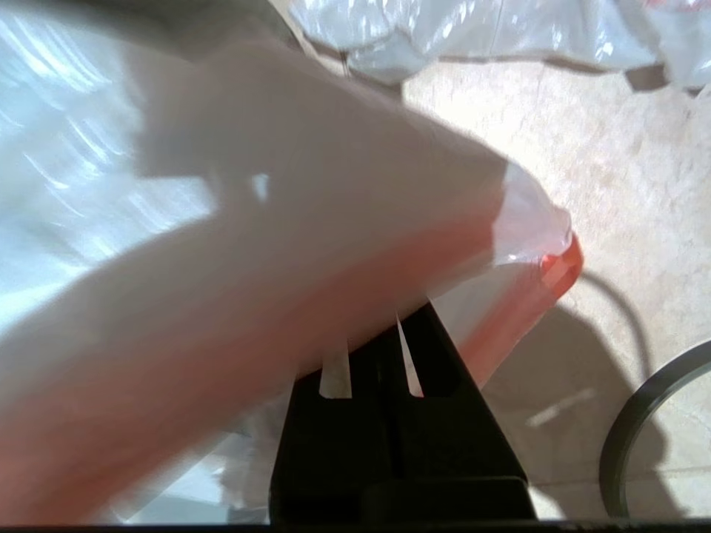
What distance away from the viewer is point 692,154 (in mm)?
365

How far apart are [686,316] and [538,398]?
0.128 metres

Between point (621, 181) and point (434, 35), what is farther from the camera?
point (621, 181)

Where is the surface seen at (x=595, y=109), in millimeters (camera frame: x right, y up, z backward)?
(175, 115, -363)

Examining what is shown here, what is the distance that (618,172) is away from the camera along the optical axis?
0.371m

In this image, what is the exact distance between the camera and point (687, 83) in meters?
0.297

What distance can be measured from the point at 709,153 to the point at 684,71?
101 millimetres

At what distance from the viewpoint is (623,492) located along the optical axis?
0.422m

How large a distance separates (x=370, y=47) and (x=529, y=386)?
0.296 meters

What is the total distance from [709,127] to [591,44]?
131 millimetres

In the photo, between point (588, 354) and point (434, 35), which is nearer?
point (434, 35)

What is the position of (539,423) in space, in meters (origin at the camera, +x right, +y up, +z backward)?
(0.155, -0.133, -0.416)

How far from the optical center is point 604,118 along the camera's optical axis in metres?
0.364

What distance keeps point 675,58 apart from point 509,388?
261 mm

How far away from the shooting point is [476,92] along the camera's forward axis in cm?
36.6

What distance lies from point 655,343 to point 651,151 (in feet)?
0.491

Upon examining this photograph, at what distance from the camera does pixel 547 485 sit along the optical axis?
42.7 cm

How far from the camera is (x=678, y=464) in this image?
413mm

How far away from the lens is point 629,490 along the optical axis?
1.382ft

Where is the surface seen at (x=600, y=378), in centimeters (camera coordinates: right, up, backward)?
(19.9, -9.2, -40.4)

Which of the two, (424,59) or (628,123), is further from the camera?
(628,123)
